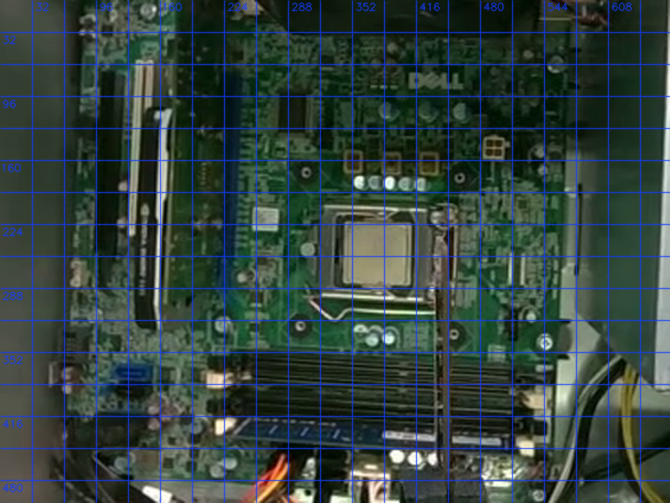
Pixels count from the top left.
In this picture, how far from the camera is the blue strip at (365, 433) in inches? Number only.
13.5
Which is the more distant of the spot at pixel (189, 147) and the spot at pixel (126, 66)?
spot at pixel (126, 66)
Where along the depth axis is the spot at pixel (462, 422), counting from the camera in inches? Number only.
13.5
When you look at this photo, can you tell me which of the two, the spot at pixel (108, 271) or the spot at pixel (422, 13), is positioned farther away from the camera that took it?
spot at pixel (108, 271)
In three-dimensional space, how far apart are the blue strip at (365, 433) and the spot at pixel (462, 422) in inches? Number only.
1.8
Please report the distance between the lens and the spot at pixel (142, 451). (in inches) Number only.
14.7
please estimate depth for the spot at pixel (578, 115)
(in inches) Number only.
13.1
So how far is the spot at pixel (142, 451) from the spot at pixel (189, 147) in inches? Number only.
6.4
